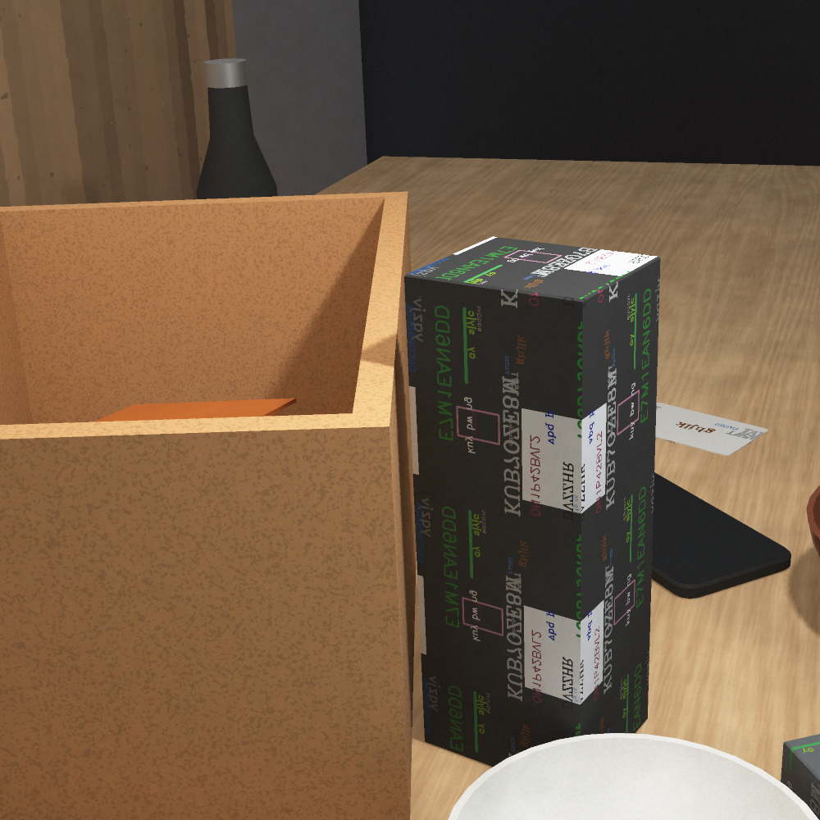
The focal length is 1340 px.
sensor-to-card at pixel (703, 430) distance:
88.1 centimeters
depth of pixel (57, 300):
82.6 centimeters
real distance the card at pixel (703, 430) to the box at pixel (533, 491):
41.3 centimeters
